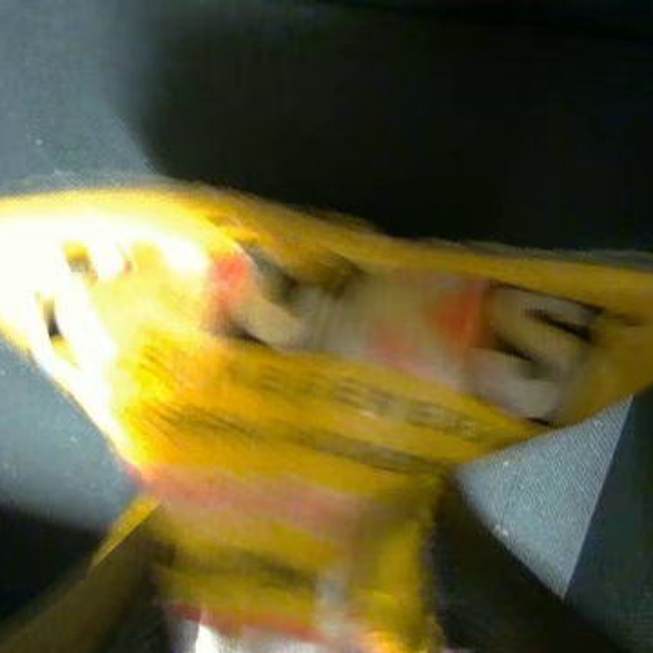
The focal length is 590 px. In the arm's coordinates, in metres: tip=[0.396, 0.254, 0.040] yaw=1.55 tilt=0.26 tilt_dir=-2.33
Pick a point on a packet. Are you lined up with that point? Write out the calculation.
Packet: at (298, 356)
Where the gripper would land: (309, 539)
Offset right in the image ≈ 0.000 m
Offset up in the image ≈ 0.033 m
Image right, in the arm's axes = (cos(yaw), sin(yaw)) = (cos(1.55), sin(1.55)) = (0.021, 1.000)
Image up, in the arm's axes = (-sin(yaw), cos(yaw)) = (-1.000, 0.021)
Move = offset right * image right + offset up * image up = 0.000 * (0.021, 1.000) + 0.033 * (-1.000, 0.021) = (-0.033, 0.001) m
Goal = tip + move = (0.396, 0.254) + (-0.033, 0.001) = (0.363, 0.255) m
Length of the move = sqrt((-0.033)^2 + 0.001^2) = 0.033 m
Lined up (within 0.02 m)? 0.033 >= 0.02, so no
